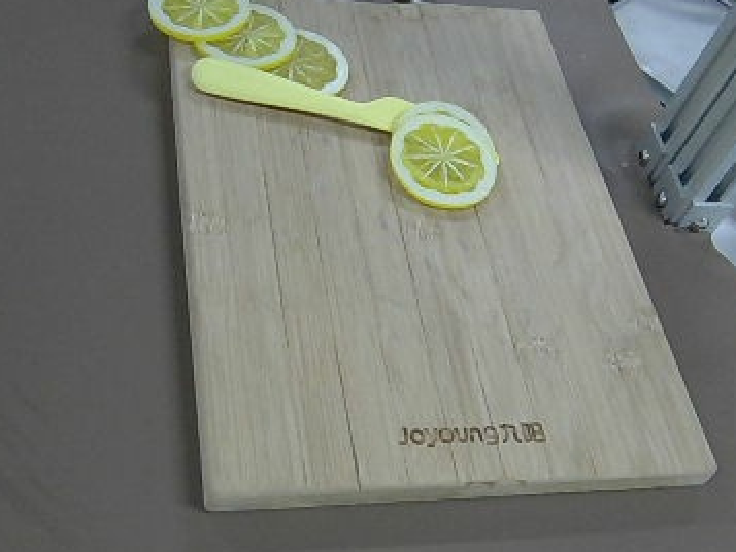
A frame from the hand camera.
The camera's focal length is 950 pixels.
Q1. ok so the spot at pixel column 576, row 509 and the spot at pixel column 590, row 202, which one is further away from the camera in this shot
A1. The spot at pixel column 590, row 202, I'd say.

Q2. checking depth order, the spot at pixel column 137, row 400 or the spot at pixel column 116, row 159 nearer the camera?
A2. The spot at pixel column 137, row 400, I think.

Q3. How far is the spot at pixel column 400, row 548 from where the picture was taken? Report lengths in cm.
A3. Roughly 40.1 cm.

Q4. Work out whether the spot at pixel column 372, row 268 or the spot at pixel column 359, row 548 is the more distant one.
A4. The spot at pixel column 372, row 268 is further away.

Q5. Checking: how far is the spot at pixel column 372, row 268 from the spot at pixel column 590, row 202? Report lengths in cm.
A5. I get 14.3 cm.

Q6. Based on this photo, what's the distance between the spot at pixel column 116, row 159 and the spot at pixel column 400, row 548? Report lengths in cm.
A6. They're about 24.8 cm apart.

